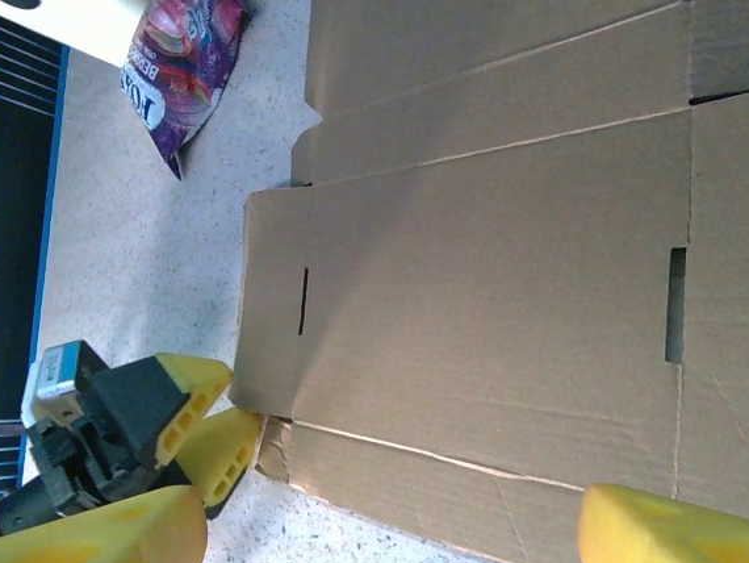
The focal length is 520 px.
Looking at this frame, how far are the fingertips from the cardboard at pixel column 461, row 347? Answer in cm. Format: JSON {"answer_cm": 14.8}
